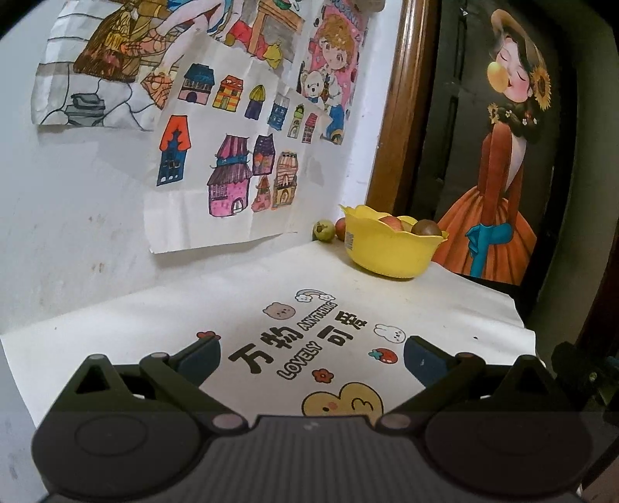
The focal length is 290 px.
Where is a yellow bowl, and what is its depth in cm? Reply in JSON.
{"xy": [383, 250], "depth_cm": 47.8}
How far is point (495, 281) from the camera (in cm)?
107.1
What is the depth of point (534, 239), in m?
1.021
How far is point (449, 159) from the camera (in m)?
0.880
